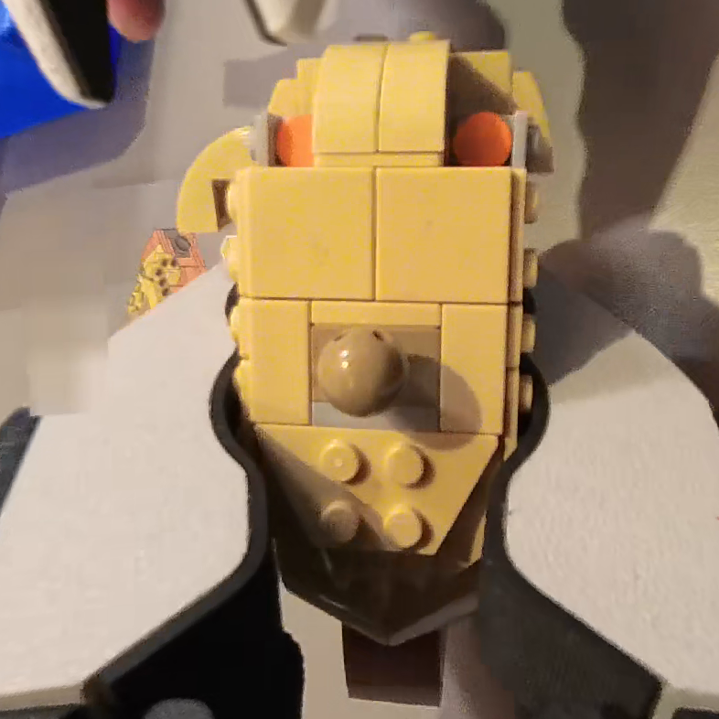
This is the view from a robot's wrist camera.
Q: Work out how far the tan brick model at (374, 242) is from the camera's viewpoint. Answer in mm. Tell me briefly.
A: Depth: 89 millimetres.
Q: what depth is the spot at (338, 385) at
Answer in mm. Tell me briefly.
A: Its depth is about 86 millimetres.
Q: Pick the farther one: the spot at (520, 372) or the spot at (674, 135). Tell me briefly.
A: I'd go with the spot at (674, 135).
Q: Please verify whether the lens is less than 120 millimetres from the spot at (510, 544).
A: yes
Q: depth of the spot at (193, 67)
Answer in mm. Tell me briefly.
A: Depth: 262 millimetres.
Q: Let me know whether the spot at (564, 436) is farther from the camera than 190 millimetres.
A: no
Q: What's the depth of the spot at (574, 479) in this frame in mm? Tell me briefly.
A: 81 millimetres, roughly.
Q: Estimate how far the tan brick model at (374, 242) lies from the spot at (520, 372) in the physical scene. Answer in mm. Tell me briefly.
A: roughly 27 millimetres
